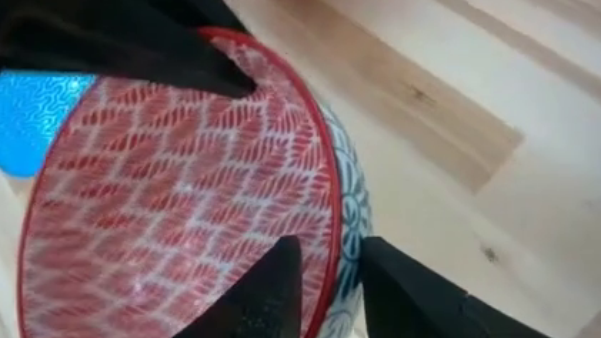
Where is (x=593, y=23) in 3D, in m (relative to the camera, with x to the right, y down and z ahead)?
(0.142, -0.071, 0.227)

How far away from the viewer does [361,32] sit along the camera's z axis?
273mm

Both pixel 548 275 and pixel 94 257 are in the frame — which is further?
pixel 548 275

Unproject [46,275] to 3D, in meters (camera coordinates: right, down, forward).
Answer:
(-0.095, 0.040, 0.168)

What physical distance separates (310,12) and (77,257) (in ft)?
0.649

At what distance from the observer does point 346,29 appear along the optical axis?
0.908 feet

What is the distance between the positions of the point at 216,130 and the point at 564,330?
17.0cm

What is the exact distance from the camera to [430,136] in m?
0.243

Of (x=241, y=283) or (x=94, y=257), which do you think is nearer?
(x=241, y=283)

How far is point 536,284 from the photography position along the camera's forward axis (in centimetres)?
20.8

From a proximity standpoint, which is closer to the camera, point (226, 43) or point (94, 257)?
point (226, 43)

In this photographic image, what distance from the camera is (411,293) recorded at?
0.246 ft

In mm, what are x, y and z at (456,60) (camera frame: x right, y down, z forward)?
(82, -57, 247)

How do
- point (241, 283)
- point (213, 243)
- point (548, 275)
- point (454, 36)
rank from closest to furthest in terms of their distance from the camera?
point (241, 283)
point (213, 243)
point (548, 275)
point (454, 36)

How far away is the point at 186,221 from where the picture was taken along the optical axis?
0.177m

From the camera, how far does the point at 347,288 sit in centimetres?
10.2

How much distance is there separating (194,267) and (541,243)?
0.507ft

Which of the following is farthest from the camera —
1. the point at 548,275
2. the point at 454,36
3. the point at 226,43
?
the point at 454,36

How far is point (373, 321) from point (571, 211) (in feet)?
0.531

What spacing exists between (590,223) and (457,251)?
0.190 ft

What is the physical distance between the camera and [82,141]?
0.182m

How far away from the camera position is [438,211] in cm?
23.1

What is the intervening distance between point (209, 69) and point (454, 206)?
146mm
